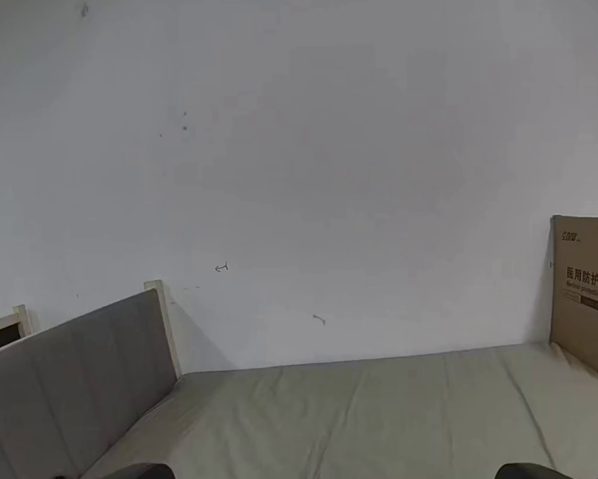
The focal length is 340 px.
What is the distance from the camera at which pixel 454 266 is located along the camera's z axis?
1104 millimetres

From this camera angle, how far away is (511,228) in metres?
1.073

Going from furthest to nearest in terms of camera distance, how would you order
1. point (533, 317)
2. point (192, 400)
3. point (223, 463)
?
point (533, 317), point (192, 400), point (223, 463)

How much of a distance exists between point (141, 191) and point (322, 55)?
2.736 ft

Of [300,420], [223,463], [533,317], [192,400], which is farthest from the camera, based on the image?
[533,317]

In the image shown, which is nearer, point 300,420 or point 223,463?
point 223,463

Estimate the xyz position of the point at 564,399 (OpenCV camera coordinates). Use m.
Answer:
(0.696, 0.380, 0.617)

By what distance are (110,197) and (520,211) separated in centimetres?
157.6

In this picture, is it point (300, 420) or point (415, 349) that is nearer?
point (300, 420)

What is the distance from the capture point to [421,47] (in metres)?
1.090

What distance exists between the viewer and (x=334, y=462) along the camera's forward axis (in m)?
0.572

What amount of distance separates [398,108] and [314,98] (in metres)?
0.288

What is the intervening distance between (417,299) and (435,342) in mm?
182

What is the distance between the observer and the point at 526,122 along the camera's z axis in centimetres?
104.6

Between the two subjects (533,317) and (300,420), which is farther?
(533,317)

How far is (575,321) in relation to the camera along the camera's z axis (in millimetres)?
885

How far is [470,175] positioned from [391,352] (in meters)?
0.705

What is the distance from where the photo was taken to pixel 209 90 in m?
1.197

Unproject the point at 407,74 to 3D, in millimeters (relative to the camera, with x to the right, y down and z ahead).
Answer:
(364, -615, 1104)

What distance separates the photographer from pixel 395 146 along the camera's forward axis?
1.119 m

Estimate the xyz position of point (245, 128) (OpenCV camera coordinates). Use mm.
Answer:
(-194, -404, 1182)

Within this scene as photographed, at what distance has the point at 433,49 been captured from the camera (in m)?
1.084

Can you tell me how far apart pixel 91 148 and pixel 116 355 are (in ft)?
2.992
